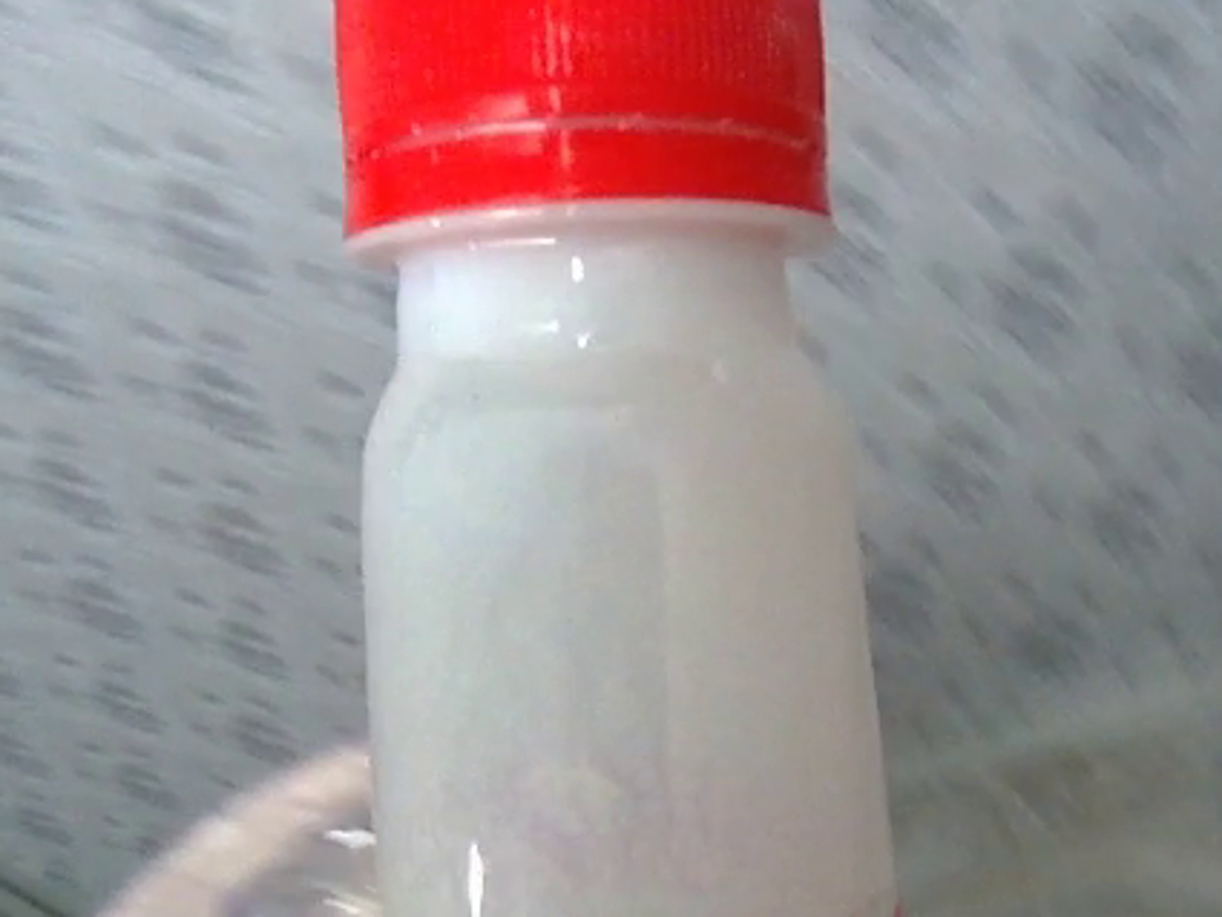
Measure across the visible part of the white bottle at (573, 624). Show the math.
Physical span ≈ 3.1 cm
Edge pixels: (368, 643), (861, 598)
Span in the image = √((861 − 368)² + (643 − 598)²) = 495 px
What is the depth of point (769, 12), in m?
0.07
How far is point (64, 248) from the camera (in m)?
0.48
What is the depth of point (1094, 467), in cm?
51.6
